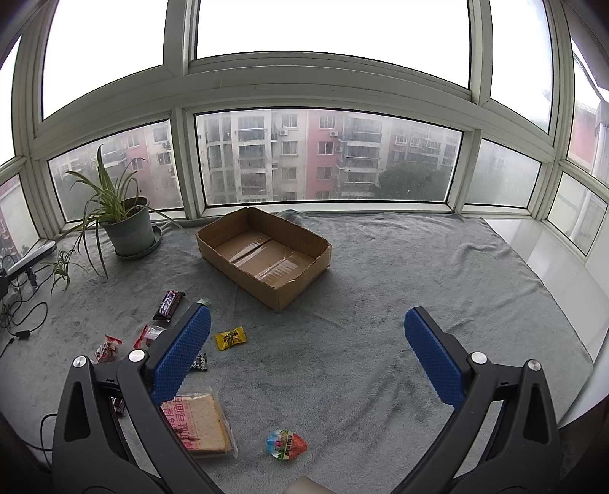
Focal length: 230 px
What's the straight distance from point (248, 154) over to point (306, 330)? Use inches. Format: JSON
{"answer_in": 18.8}
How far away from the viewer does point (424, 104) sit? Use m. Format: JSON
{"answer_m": 0.497}
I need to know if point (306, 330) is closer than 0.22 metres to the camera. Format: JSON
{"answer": false}
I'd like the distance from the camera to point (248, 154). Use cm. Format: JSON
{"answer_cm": 60.2}
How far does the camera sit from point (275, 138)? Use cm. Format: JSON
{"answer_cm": 58.6}
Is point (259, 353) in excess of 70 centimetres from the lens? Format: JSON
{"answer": false}
